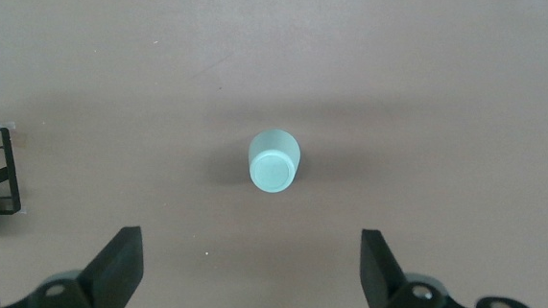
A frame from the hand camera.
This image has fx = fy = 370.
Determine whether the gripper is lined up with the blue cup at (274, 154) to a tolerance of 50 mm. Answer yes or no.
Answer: yes
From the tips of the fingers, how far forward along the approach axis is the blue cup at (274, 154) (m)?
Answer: 0.294 m in the pointing direction.
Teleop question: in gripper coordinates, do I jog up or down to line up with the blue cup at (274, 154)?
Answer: It's down in the gripper's frame.
